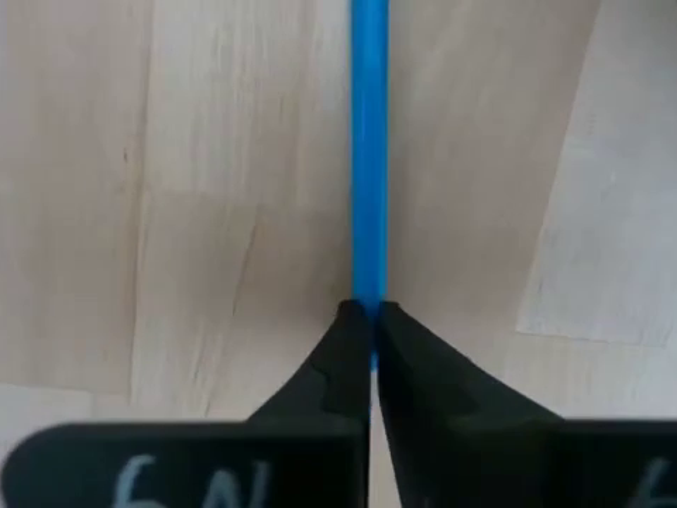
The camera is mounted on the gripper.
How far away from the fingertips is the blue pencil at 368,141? Distance is 0.046 m.
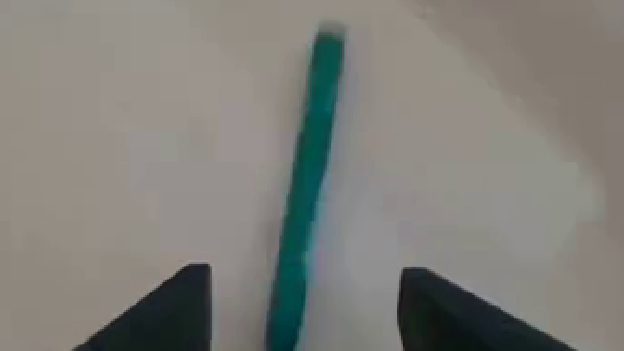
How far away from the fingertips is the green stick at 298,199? Distance is 0.043 m.
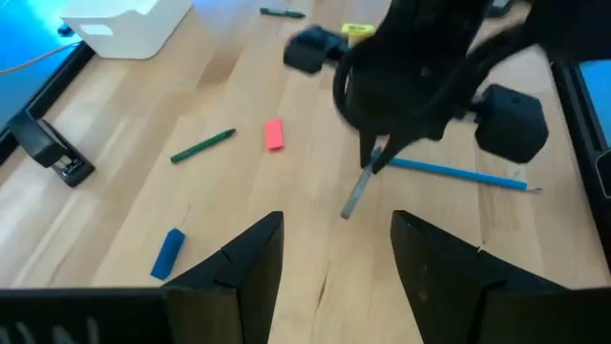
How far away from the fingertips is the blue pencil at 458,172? Distance is 0.256 m.
